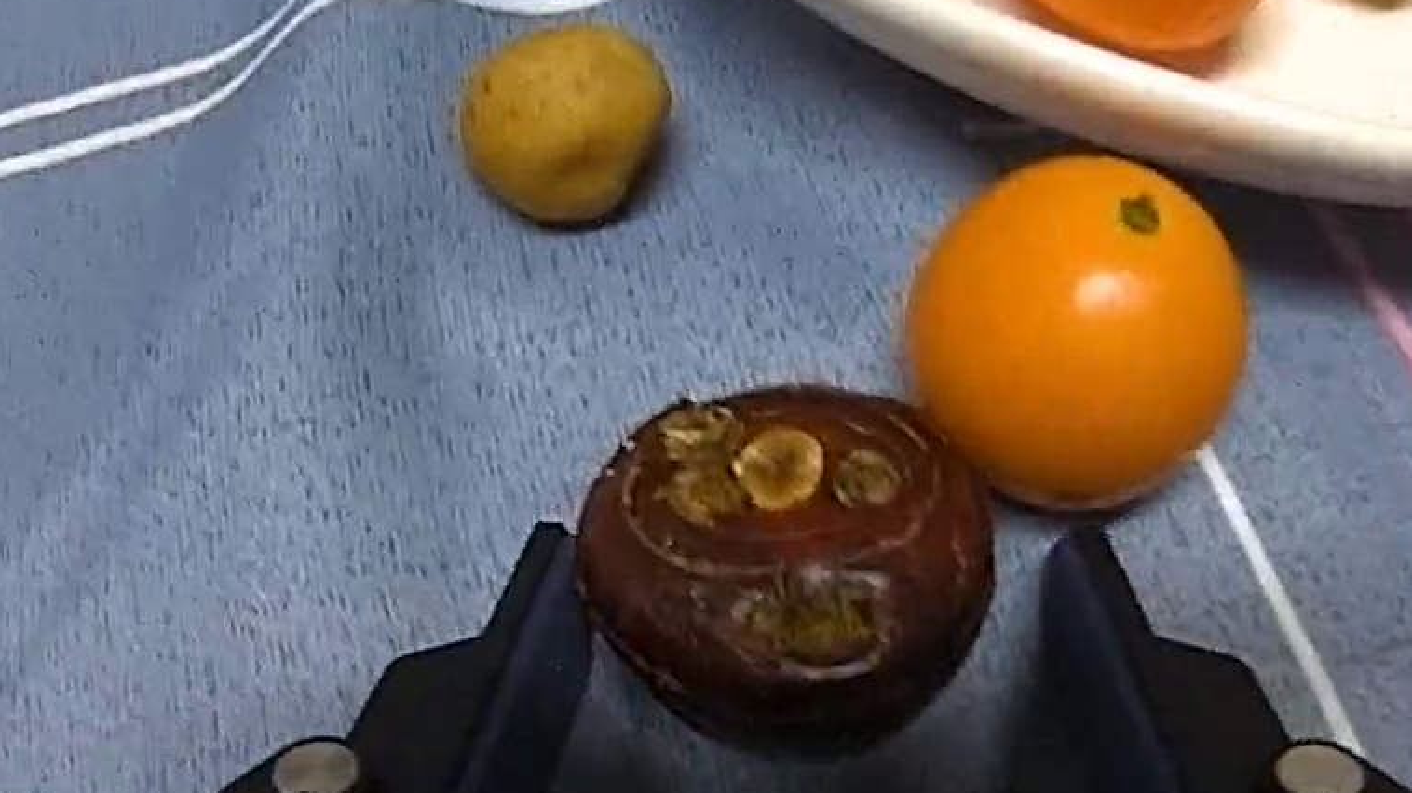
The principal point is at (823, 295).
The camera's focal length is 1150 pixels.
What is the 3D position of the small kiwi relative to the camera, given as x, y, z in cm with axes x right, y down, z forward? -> (-3.1, -1.9, 14.2)
